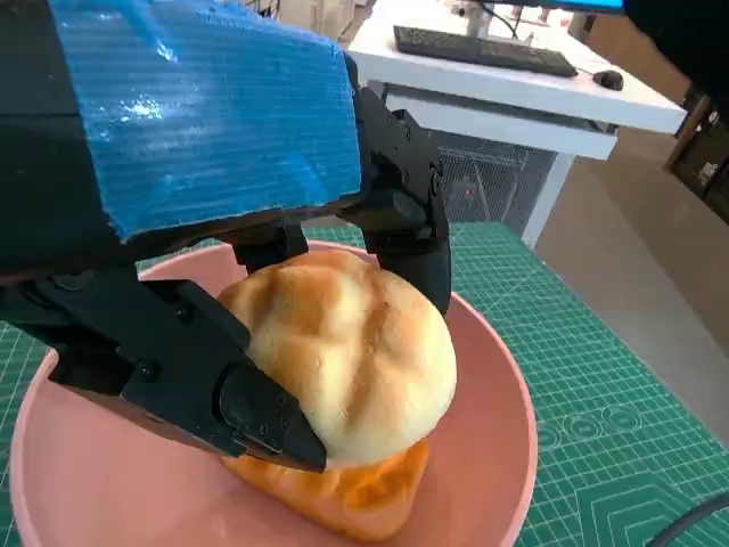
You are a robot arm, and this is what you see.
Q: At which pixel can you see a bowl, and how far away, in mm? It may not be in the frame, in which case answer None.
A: <501, 446>, 185 millimetres
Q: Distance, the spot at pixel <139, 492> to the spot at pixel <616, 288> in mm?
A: Roughly 1915 millimetres.
